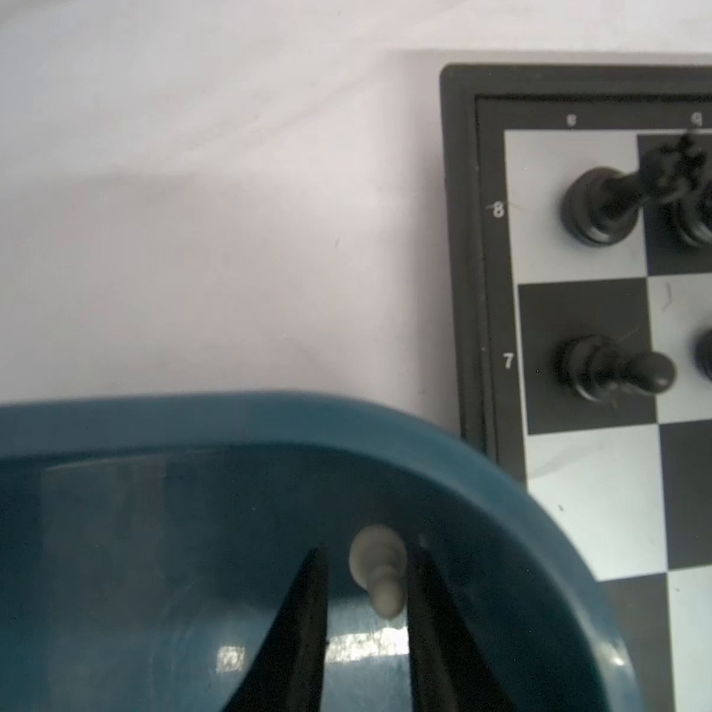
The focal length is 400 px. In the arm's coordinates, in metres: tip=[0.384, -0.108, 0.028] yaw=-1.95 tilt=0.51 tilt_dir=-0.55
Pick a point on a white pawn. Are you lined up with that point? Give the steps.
White pawn: pixel (376, 547)
Spot straight below the gripper: (360, 552)
Error right in the image ≈ 0.004 m
Error up in the image ≈ 0.001 m
Image right, in the arm's axes = (cos(yaw), sin(yaw)) = (cos(-1.95), sin(-1.95)) = (-0.370, -0.929)
Image up, in the arm's axes = (-sin(yaw), cos(yaw)) = (0.929, -0.370)
Move = error right × image right + error up × image up = 0.004 × (-0.370, -0.929) + 0.001 × (0.929, -0.370) = (-0.001, -0.004) m
Target = tip + move = (0.384, -0.108) + (-0.001, -0.004) = (0.383, -0.112) m
Distance to move = √((-0.001)² + (-0.004)²) = 0.004 m
Lined up (within 0.02 m)? 0.004 < 0.02, so yes
